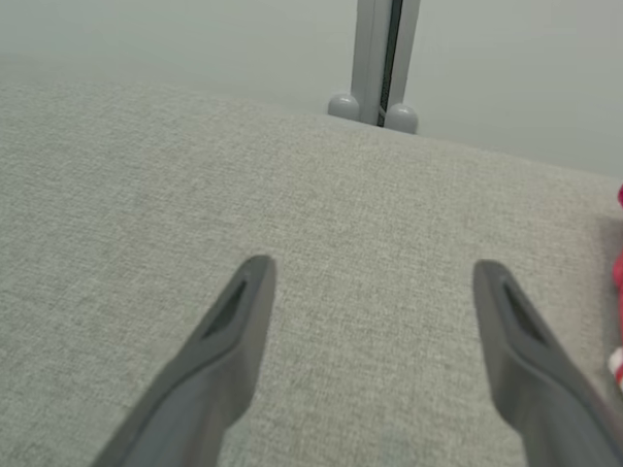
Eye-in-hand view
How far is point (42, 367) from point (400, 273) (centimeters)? 12.4 centimeters
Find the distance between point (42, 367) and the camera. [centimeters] 16.2 centimeters
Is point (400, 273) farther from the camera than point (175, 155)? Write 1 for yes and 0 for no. 0
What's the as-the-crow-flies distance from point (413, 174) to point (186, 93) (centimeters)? 16.2 centimeters
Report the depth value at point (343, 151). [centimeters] 28.2 centimeters
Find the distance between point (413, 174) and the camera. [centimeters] 26.2 centimeters
